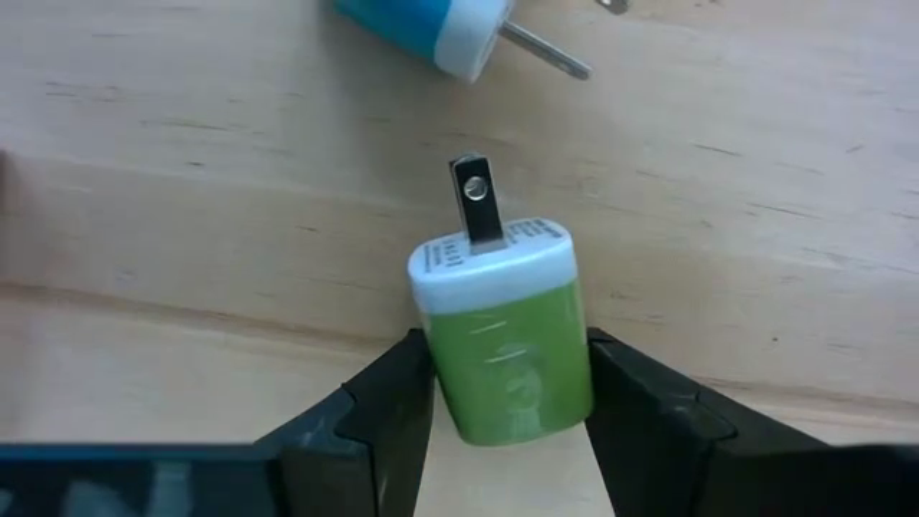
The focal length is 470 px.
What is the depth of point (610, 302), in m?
0.103
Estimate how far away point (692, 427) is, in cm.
6.2
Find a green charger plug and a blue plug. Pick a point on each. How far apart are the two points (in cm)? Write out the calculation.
Green charger plug: at (506, 345), depth: about 7.8 cm
Blue plug: at (430, 29), depth: about 6.6 cm
Gap across the image: about 4.9 cm
Depth gap = 7.8 - 6.6 = 1.2 cm
Total distance = sqrt(gap across the image^2 + depth gap^2) = sqrt(4.9^2 + 1.2^2) = 5.0 cm
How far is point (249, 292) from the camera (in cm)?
10.4
